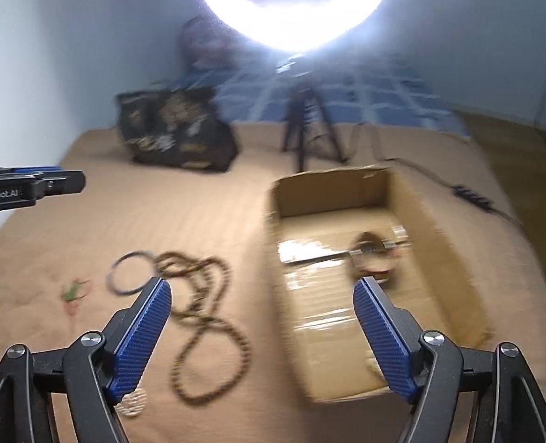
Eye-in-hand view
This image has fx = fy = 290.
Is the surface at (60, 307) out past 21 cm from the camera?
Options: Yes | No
Yes
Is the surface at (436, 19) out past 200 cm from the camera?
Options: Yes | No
No
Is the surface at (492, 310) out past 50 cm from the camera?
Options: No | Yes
No
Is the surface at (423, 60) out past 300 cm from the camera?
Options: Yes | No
No
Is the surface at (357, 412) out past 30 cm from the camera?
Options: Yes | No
No
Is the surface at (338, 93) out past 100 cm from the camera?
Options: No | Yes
No
